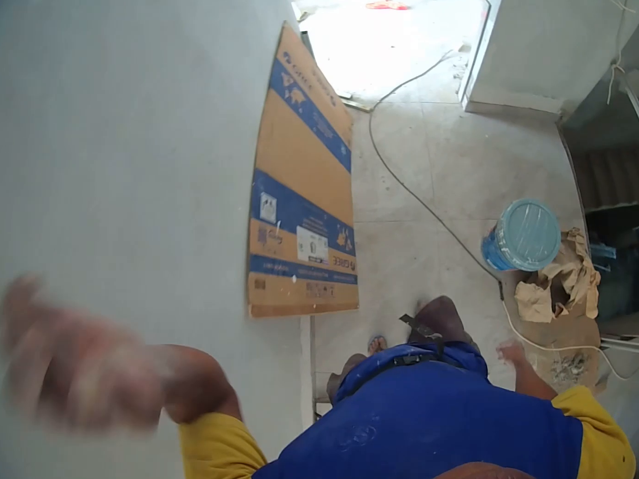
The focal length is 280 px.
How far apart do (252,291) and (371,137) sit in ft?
4.054

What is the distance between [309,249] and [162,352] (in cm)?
83.5

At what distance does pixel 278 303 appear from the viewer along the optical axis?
81.1 cm

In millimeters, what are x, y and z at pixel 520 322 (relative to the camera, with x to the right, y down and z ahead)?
(1050, 448, 1178)

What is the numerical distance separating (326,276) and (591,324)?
5.065 feet

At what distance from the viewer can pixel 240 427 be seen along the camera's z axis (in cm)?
26.3

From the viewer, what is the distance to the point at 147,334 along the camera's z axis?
0.412 metres

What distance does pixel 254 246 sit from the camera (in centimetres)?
74.7

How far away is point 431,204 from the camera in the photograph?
4.691 ft

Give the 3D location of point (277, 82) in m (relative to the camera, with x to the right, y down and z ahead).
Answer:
(-0.162, -0.560, 0.897)

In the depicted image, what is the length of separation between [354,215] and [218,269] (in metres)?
0.984

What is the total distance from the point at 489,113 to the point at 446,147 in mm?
416

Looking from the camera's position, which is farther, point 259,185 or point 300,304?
point 300,304

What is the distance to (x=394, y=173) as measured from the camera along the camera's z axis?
1479 mm

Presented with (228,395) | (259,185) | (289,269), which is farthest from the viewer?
(289,269)

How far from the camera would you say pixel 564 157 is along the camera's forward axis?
4.153ft

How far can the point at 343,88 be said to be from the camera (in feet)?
5.538

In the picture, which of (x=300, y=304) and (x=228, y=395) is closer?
(x=228, y=395)

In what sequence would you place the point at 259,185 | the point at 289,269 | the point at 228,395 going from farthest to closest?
the point at 289,269 > the point at 259,185 > the point at 228,395

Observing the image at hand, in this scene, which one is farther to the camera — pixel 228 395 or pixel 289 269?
pixel 289 269

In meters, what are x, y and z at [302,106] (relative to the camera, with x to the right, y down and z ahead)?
(-0.080, -0.530, 1.049)

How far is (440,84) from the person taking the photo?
1.567 meters

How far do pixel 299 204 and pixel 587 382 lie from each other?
1869mm
